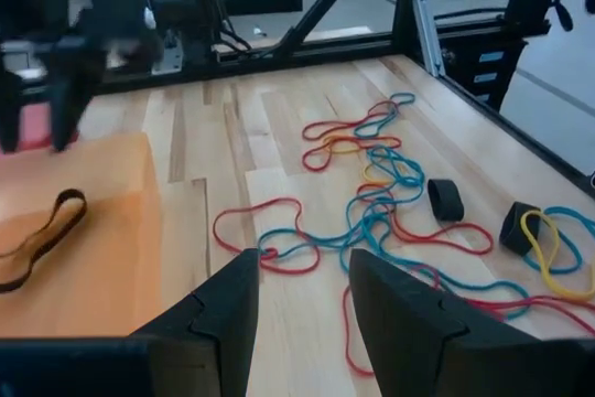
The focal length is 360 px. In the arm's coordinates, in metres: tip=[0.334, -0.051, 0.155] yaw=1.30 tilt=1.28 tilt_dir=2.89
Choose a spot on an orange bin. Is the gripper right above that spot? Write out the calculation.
Orange bin: pixel (87, 296)
Going straight down, the gripper lands: below the picture
Offset right in the picture ≈ -0.171 m
Offset up in the picture ≈ 0.109 m
Picture right, in the arm's axes = (cos(yaw), sin(yaw)) = (cos(1.30), sin(1.30)) = (0.267, 0.964)
Picture up, in the arm's axes = (-sin(yaw), cos(yaw)) = (-0.964, 0.267)
Move = offset right × picture right + offset up × picture up = -0.171 × (0.267, 0.964) + 0.109 × (-0.964, 0.267) = (-0.151, -0.136) m
New position = tip + move = (0.334, -0.051) + (-0.151, -0.136) = (0.183, -0.187) m
Distance to move = √((-0.151)² + (-0.136)²) = 0.203 m
Lined up (within 0.02 m)? 0.203 ≥ 0.02, so no
